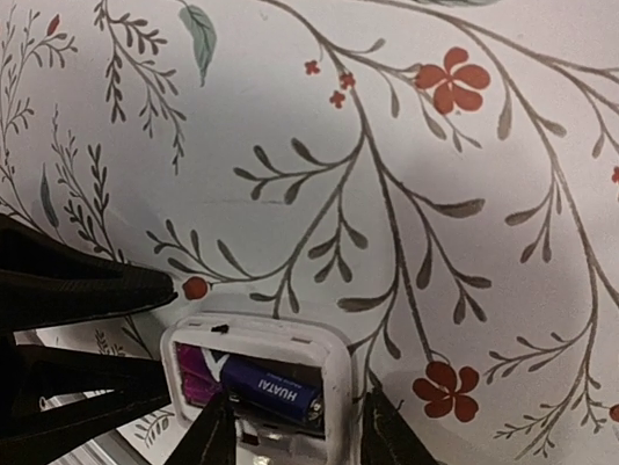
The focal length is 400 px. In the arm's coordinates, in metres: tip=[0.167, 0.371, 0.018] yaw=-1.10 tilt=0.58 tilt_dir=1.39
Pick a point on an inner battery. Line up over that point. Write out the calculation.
Inner battery: pixel (278, 394)
Going straight down, the gripper lands at: (297, 406)
Gap right in the image ≈ -0.003 m
Gap up in the image ≈ 0.006 m
Image right, in the arm's axes = (cos(yaw), sin(yaw)) = (cos(-1.10), sin(-1.10)) = (0.454, -0.891)
Image up, in the arm's axes = (-sin(yaw), cos(yaw)) = (0.891, 0.454)
Move = gap right × image right + gap up × image up = -0.003 × (0.454, -0.891) + 0.006 × (0.891, 0.454) = (0.004, 0.005) m
Target = tip + move = (0.167, 0.371) + (0.004, 0.005) = (0.171, 0.376) m
Distance to move = √(0.004² + 0.005²) = 0.006 m
Lined up to begin with (within 0.02 m)? 0.006 < 0.02, so yes
